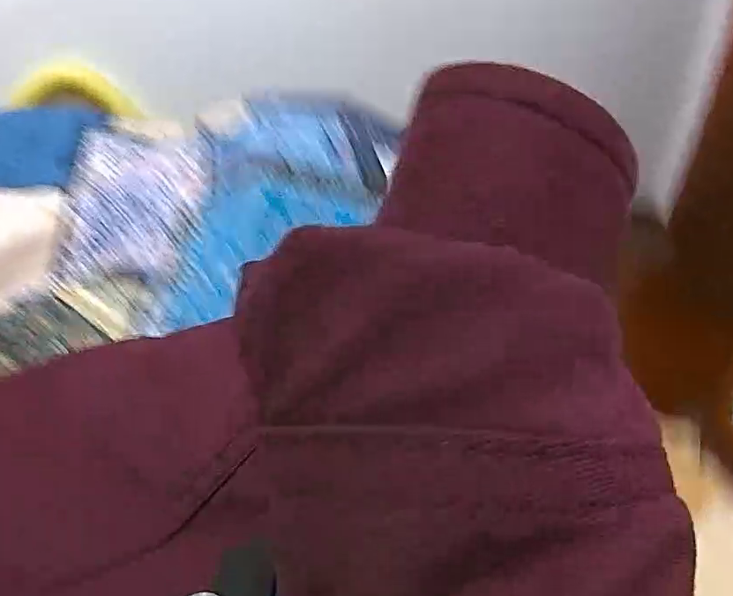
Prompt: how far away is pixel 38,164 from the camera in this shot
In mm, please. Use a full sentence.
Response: Pixel 38,164 has a depth from the camera of 532 mm.

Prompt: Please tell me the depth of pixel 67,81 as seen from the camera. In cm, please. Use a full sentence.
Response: The depth of pixel 67,81 is 114 cm.

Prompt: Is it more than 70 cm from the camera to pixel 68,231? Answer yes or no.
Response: No

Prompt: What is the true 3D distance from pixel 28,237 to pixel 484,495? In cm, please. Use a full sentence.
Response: The direct distance between pixel 28,237 and pixel 484,495 works out to 56 cm.

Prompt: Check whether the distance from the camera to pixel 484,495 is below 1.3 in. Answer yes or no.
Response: No

